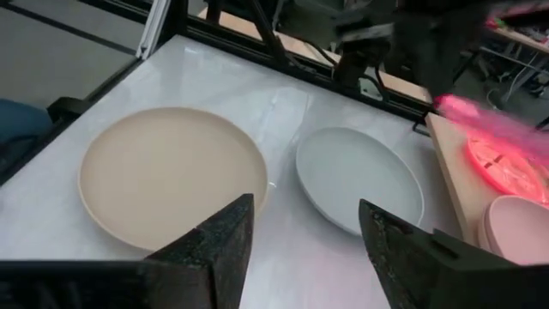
**Question:** From the camera, how far is the point at 234,276?
**Answer:** 0.079m

**Question:** From the camera, how far is the point at 244,293?
**Answer:** 0.263m

**Question:** From the camera, how far is the point at 308,283?
**Answer:** 0.287m

**Question:** From the camera, how far is the point at 172,158?
**Answer:** 0.338m

**Question:** From the camera, how far is the point at 40,73?
**Answer:** 1.399m

**Question:** From the camera, how far is the point at 26,253?
**Answer:** 0.234m

**Question:** Can you tell how far the point at 67,93 is from the camera?
**Answer:** 1.359m

**Question:** How long would a straight line from the point at 308,283 to the point at 40,73 be?
**Answer:** 1.743m

